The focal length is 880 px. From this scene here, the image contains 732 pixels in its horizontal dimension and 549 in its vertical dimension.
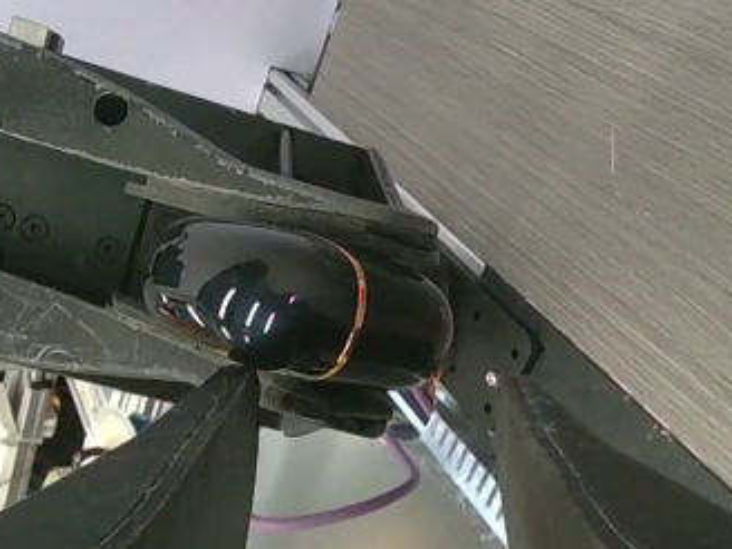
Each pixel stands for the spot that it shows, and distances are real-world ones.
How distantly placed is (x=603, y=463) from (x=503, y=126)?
0.456 meters

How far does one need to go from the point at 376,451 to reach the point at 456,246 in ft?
0.542

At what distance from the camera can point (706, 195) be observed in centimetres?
41.6

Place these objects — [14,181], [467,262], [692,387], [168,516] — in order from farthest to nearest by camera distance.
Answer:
[467,262], [692,387], [14,181], [168,516]

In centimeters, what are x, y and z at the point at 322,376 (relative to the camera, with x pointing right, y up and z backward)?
(-0.7, -1.6, -13.6)

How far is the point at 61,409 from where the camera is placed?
4.413 feet

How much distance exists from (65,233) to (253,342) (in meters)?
0.098

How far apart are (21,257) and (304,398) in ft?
0.315

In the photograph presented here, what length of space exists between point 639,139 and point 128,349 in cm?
34.3

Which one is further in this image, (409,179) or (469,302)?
(409,179)

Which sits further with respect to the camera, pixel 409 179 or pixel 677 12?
pixel 409 179

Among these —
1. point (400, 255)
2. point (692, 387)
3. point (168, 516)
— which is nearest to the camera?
point (168, 516)

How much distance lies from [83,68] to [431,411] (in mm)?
419

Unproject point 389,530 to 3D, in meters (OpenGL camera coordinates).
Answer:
(0.017, -0.179, -0.610)

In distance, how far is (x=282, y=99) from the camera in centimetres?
75.9

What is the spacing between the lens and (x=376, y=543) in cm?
62.2

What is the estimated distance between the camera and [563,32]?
498mm

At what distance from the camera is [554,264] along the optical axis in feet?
1.625

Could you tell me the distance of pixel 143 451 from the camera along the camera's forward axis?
0.339 ft

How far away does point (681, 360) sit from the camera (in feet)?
1.385

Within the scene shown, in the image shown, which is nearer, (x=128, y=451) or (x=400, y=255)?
(x=128, y=451)

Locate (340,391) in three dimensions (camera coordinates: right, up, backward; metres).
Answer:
(-0.004, -0.020, -0.150)

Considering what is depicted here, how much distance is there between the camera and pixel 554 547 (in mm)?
95
